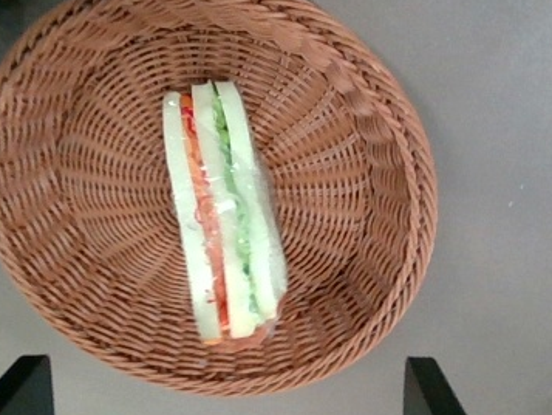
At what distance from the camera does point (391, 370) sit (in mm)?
483

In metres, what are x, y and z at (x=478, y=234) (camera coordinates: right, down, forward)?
(0.141, 0.018, 0.419)

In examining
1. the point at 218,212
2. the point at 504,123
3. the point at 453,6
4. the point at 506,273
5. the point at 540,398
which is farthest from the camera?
the point at 540,398

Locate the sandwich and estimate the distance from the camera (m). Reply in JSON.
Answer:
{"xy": [220, 212], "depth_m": 0.330}

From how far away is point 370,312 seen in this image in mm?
398

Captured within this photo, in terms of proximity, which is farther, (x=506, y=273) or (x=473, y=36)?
(x=506, y=273)

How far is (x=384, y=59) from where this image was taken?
370 mm

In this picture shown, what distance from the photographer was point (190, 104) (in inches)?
13.94

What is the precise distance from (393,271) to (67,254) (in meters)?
0.232

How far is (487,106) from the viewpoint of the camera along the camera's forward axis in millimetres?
376

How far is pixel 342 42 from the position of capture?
0.312m

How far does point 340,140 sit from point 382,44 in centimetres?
6.5

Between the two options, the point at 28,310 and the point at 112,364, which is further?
the point at 28,310

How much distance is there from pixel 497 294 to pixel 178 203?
247 millimetres

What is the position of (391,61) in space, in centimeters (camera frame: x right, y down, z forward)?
(7.2, -9.2, 37.0)

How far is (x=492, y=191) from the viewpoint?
1.321 feet

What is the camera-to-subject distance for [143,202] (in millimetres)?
417

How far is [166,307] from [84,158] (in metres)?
0.130
